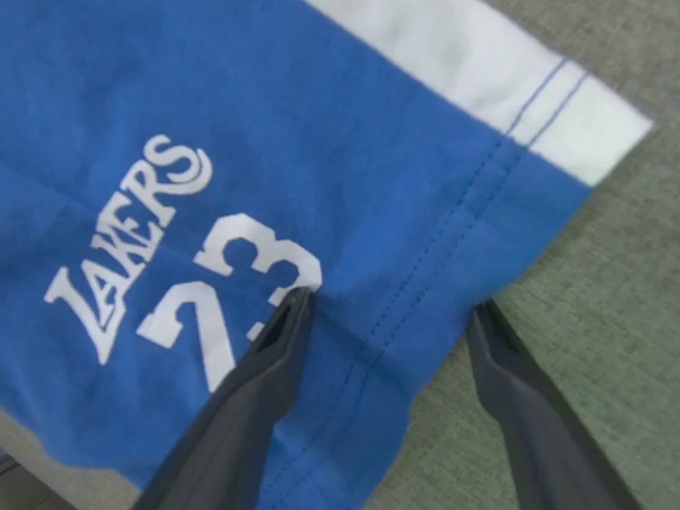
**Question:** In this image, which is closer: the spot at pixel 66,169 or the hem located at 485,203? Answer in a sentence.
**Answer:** Measured from the camera, the closer of the spot at pixel 66,169 and the hem located at 485,203 is the hem located at 485,203.

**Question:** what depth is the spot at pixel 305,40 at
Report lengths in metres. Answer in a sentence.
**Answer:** The distance from the camera to the spot at pixel 305,40 is 0.099 metres.

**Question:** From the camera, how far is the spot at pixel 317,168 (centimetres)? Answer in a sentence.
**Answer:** The spot at pixel 317,168 is at a depth of 10.2 centimetres.

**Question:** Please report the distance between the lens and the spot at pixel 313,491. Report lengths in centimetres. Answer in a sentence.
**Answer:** From where the picture was taken, the spot at pixel 313,491 is about 11.3 centimetres away.

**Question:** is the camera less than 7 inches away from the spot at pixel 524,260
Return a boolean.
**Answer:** True

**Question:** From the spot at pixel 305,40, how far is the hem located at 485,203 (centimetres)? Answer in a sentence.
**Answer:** The spot at pixel 305,40 and the hem located at 485,203 sit about 6.1 centimetres from each other.

